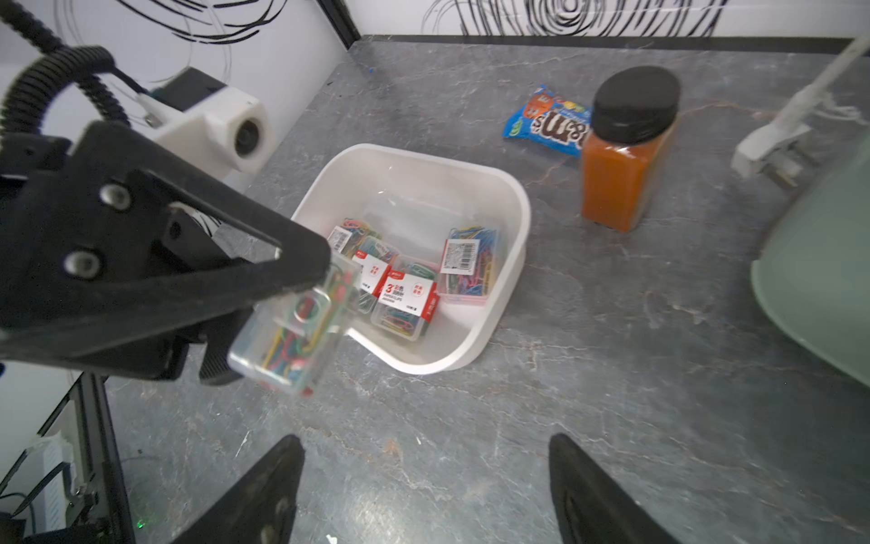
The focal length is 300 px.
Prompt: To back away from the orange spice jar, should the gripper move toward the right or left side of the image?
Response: Left

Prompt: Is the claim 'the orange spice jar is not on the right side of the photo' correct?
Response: No

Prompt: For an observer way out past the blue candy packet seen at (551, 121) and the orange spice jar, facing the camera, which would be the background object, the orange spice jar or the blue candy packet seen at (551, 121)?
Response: The orange spice jar

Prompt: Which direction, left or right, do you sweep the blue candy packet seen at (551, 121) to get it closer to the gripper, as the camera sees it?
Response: Left

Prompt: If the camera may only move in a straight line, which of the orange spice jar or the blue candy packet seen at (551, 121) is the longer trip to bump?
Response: The blue candy packet

